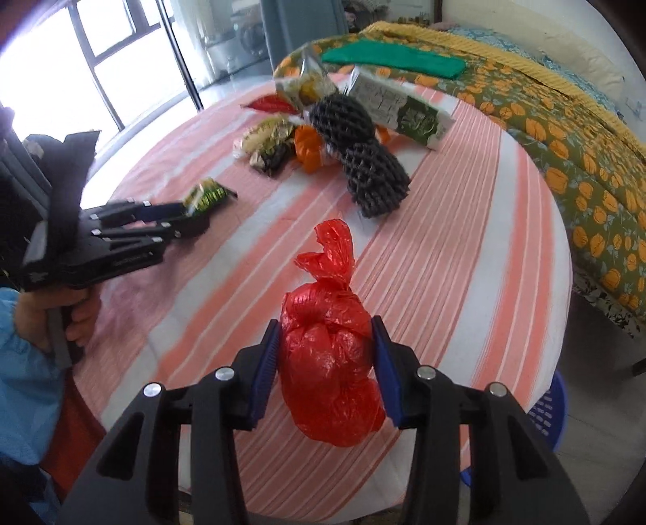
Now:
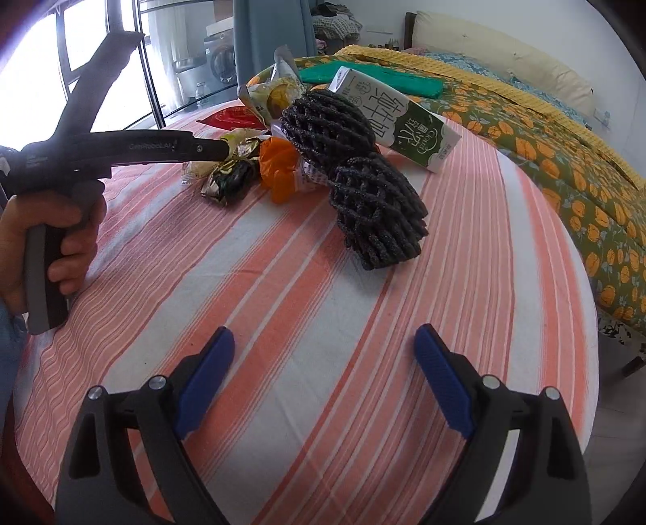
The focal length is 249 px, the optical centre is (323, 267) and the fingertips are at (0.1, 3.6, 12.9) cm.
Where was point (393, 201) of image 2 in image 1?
[380, 173]
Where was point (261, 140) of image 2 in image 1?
[295, 125]
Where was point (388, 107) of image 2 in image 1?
[391, 100]
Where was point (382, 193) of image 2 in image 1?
[373, 168]
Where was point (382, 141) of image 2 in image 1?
[389, 126]
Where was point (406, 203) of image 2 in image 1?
[389, 174]
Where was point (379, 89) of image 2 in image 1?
[383, 88]
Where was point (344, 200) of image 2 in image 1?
[350, 172]
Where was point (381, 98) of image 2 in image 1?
[385, 94]
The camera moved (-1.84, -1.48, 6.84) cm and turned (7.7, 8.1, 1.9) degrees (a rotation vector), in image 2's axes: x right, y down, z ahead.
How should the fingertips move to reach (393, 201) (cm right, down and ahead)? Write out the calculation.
In image 1: (380, 173)
Lens distortion: small
Corrected for the turn = (380, 173) rotated by (-7.7, -8.1, -1.9) degrees = (340, 210)
Disparity in x = 340 − 393 = -53 px
Pixels from centre = 340 − 323 = 17 px
Depth = (focal length × move right − pixels from centre × move ahead) ÷ disparity = (249 × (-1.84) − 17 × 6.84) ÷ (-53) = (-458.16 − 116.28) ÷ (-53) = -574.44 ÷ (-53) = 10.8 cm
Right of the camera ≈ 3.2 cm
Down from the camera ≈ -3.0 cm
From the fingertips = (right, down, depth) − fingertips = (3.2, -3.0, 10.8) − (0.1, 3.6, 12.9) = (3.1, -6.6, -2.1) cm
Is that point where the fingertips would close? no
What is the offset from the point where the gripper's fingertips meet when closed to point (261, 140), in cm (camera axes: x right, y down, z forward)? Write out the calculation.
In image 1: (295, 125)
Lens distortion: too large to triangulate
Depth ≈ 18.2 cm
Right of the camera ≈ -5.2 cm
Down from the camera ≈ -10.5 cm
From the fingertips = (right, down, depth) − fingertips = (-5.2, -10.5, 18.2) − (0.1, 3.6, 12.9) = (-5.3, -14.1, 5.3) cm
Is that point where the fingertips would close? no
